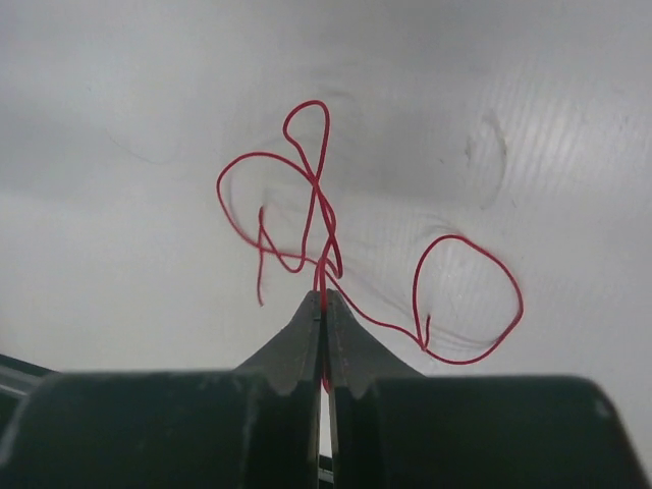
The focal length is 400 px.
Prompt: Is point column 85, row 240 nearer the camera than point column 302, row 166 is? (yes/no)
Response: no

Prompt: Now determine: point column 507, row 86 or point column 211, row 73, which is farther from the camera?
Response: point column 211, row 73

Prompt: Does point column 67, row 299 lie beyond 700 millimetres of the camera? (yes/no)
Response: no

